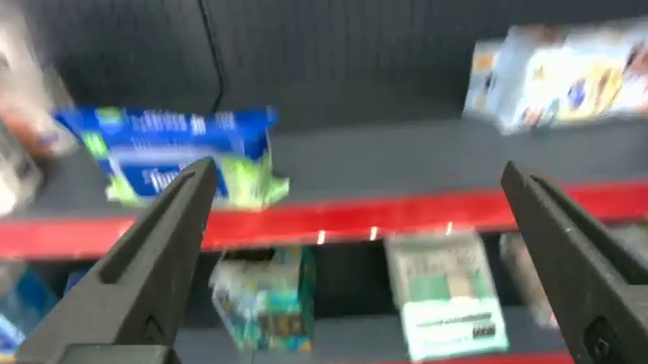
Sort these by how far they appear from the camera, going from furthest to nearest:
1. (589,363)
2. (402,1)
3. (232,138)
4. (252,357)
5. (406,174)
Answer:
(252,357)
(402,1)
(406,174)
(232,138)
(589,363)

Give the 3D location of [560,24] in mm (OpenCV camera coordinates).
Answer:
(384, -257, 589)

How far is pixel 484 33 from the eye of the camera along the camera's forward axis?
0.60 metres

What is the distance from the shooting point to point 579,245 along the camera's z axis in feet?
0.28

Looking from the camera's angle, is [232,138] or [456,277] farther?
[456,277]

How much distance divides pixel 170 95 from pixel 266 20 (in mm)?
212

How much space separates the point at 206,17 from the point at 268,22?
3.81 inches

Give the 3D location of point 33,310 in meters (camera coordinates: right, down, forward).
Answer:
(-0.541, 0.239, 0.693)

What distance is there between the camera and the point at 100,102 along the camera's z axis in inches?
25.62

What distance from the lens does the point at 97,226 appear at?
0.40 m

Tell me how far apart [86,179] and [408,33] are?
0.51 metres

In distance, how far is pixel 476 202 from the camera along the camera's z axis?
0.38 m

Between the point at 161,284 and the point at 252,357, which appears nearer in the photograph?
the point at 161,284

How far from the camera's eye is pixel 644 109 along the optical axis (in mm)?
451

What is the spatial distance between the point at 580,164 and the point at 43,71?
63.8 cm

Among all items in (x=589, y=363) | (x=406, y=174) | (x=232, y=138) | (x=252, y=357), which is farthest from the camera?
(x=252, y=357)

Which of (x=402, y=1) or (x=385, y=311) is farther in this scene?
(x=385, y=311)

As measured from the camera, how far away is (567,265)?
0.09 metres

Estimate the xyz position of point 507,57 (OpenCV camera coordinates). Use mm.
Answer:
(218, -149, 433)

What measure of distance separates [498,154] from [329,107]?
0.801 feet

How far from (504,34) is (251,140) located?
0.49 m

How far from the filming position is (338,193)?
0.40 meters

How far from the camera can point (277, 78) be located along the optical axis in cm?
62.7
